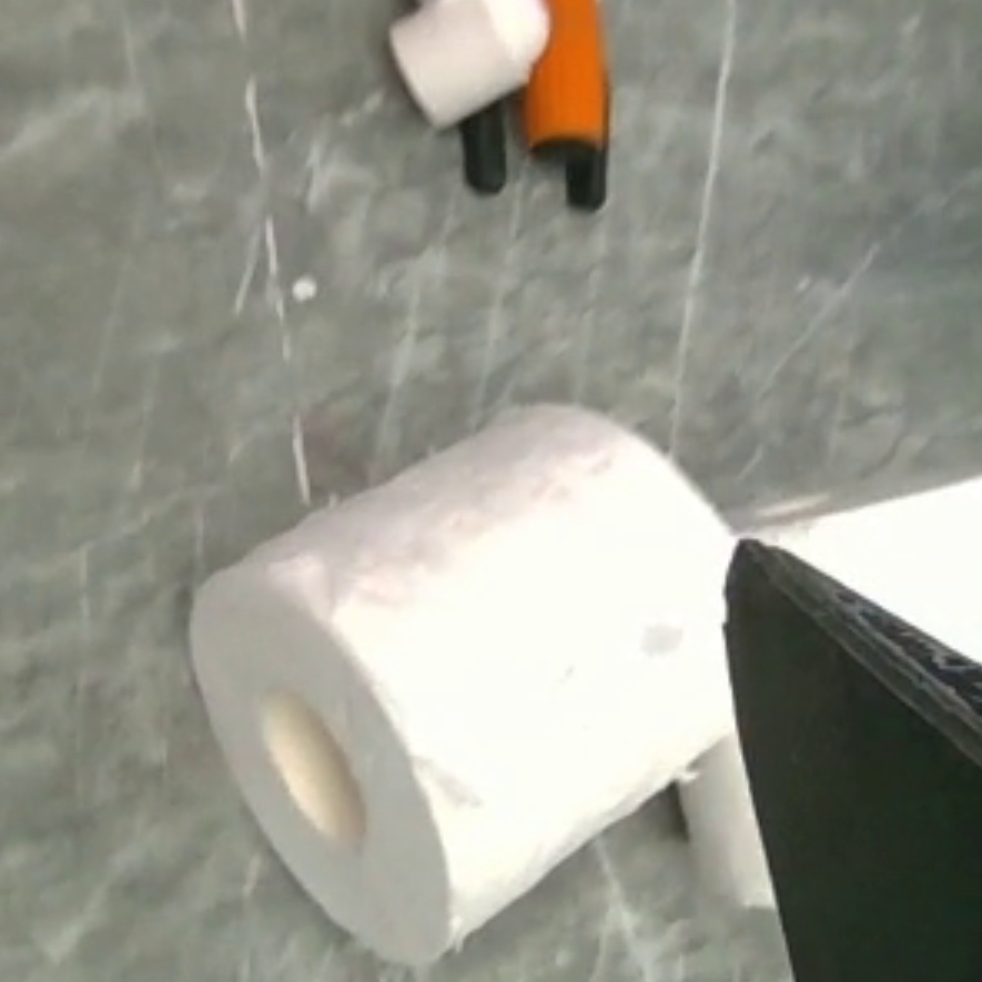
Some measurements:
Operator: To pick up the white roll at x=457, y=650, how wide is it across in mm?
Robot: approximately 95 mm
Operator: Longest side of the white roll at x=457, y=650 — how long in mm?
Robot: approximately 139 mm
